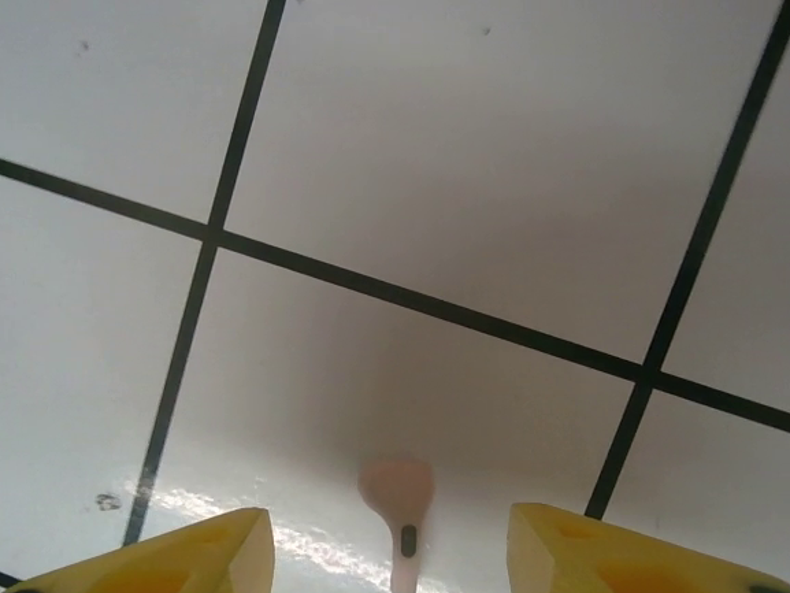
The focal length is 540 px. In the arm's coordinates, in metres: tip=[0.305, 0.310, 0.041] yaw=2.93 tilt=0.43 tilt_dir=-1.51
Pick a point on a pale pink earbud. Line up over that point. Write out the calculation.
Pale pink earbud: at (397, 486)
Spot straight below the gripper: (404, 481)
Error right in the image ~ -0.001 m
Error up in the image ~ -0.001 m
Image right, in the arm's axes = (cos(yaw), sin(yaw)) = (cos(2.93), sin(2.93)) = (-0.978, 0.210)
Image up, in the arm's axes = (-sin(yaw), cos(yaw)) = (-0.210, -0.978)
Move = error right * image right + error up * image up = -0.001 * (-0.978, 0.210) + (-0.001) * (-0.210, -0.978) = (0.001, 0.001) m
Target = tip + move = (0.305, 0.310) + (0.001, 0.001) = (0.306, 0.311) m
Distance to move = sqrt(0.001**2 + 0.001**2) = 0.001 m
Lined up before moving (within 0.02 m)? 0.001 < 0.02, so yes
